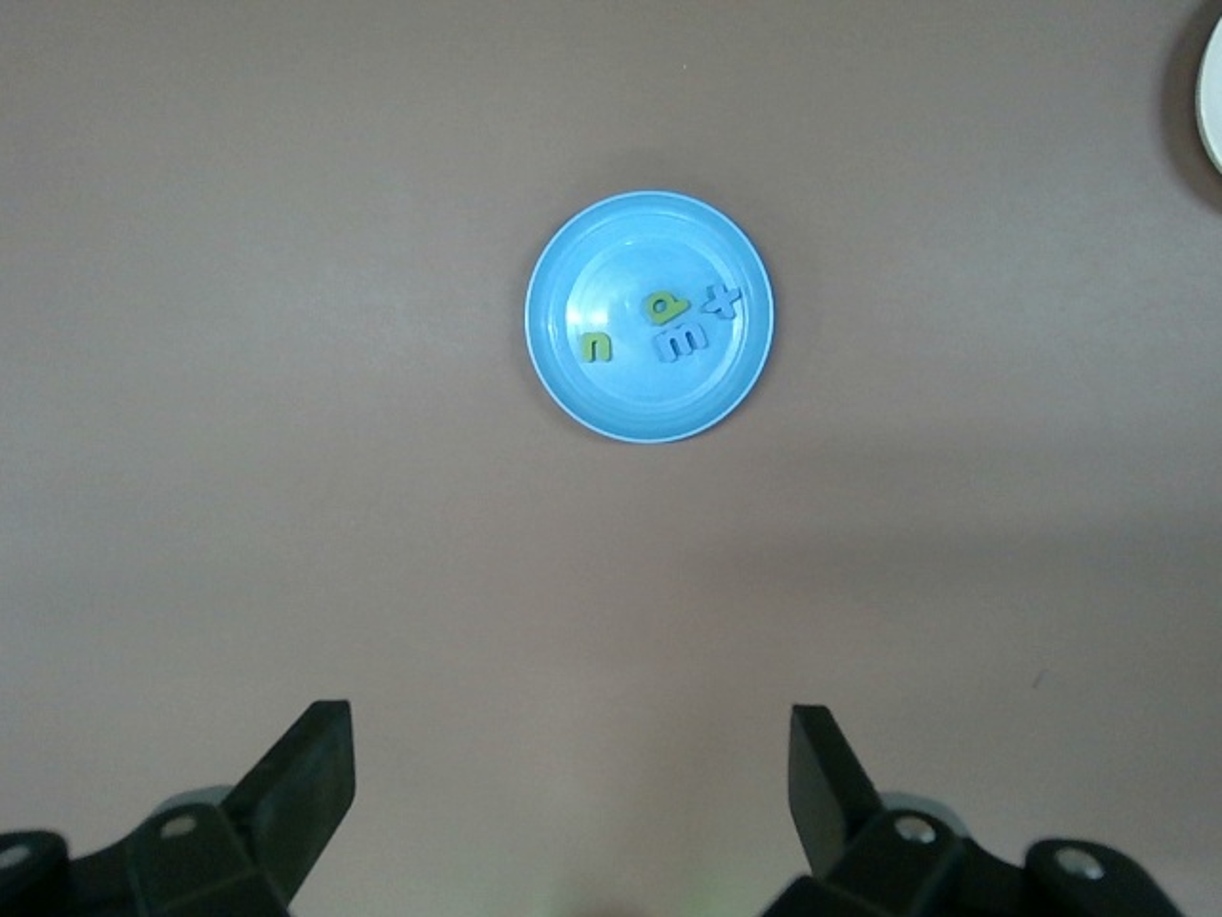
> check: width of the blue plate < 4 inches?
Nope
> Depth of the blue plate from the viewer?
23.9 inches
